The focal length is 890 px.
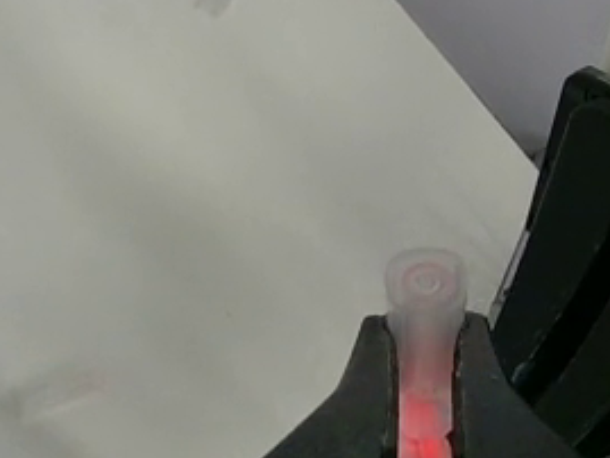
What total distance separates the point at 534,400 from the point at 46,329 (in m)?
0.23

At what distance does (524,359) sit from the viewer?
204 mm

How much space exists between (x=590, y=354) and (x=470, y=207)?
17.30 inches

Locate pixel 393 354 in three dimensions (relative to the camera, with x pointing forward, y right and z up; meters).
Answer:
(0.126, 0.013, -0.018)

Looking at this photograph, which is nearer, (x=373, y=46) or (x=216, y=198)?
(x=216, y=198)

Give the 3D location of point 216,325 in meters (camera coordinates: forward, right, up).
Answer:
(0.432, -0.041, -0.046)

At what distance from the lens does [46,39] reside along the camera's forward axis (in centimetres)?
44.7

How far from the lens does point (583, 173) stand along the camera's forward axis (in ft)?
0.65

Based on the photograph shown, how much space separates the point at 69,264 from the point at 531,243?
0.798 feet

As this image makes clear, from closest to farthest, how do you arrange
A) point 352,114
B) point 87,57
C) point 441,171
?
1. point 87,57
2. point 352,114
3. point 441,171

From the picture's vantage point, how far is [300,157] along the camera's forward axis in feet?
1.74

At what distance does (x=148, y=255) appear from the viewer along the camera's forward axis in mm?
426

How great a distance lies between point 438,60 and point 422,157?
12.1cm

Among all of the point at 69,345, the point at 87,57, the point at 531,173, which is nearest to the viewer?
the point at 69,345

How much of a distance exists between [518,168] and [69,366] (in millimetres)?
438

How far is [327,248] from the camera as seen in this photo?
0.51 meters

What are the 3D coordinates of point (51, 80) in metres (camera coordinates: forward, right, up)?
(0.437, -0.117, 0.070)

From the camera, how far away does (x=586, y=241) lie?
0.20 metres

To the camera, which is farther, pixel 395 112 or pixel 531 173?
pixel 531 173

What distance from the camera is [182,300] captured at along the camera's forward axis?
0.43m

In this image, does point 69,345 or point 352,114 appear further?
point 352,114

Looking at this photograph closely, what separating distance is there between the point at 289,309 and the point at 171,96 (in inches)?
5.07

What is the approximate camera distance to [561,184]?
0.20 m
